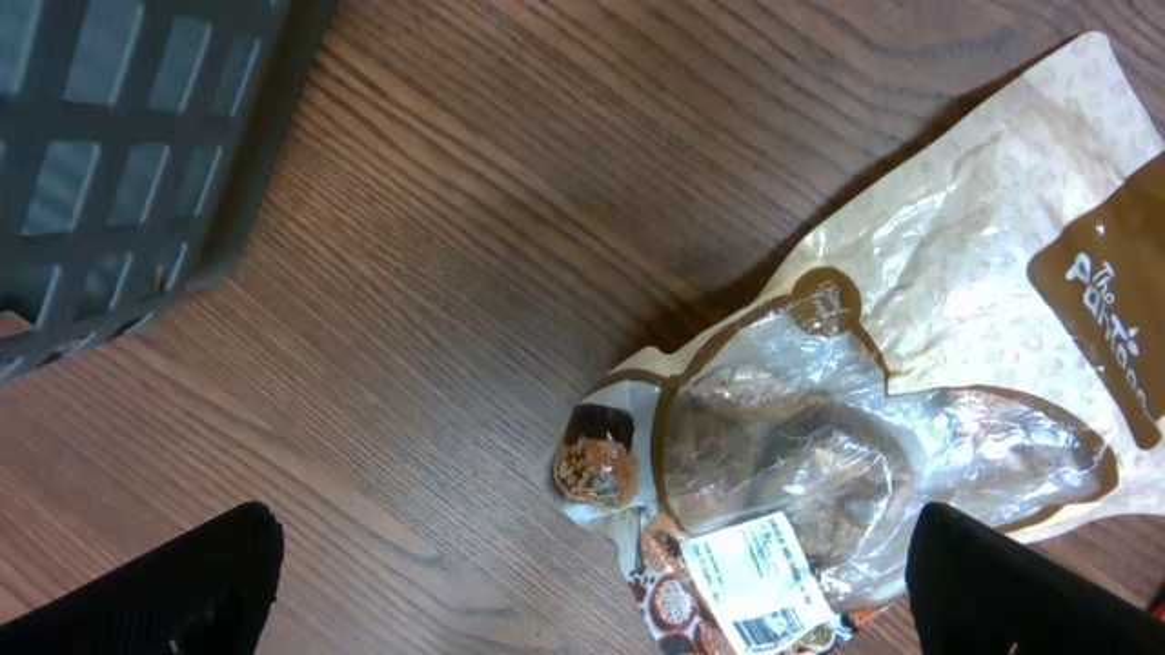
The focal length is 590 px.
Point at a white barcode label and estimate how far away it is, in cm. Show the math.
Pixel: (758, 584)
Edges: (710, 607), (806, 561)
Size in pixels = √((806 − 710)² + (607 − 561)²) = 106 px
Actual size ≈ 3.8 cm
Depth = focal length × actual size ÷ size in pixels = 590 × 3.8 ÷ 106 = 21.2 cm
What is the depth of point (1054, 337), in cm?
17.3
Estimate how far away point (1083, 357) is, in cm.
17.1
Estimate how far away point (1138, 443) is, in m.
0.173
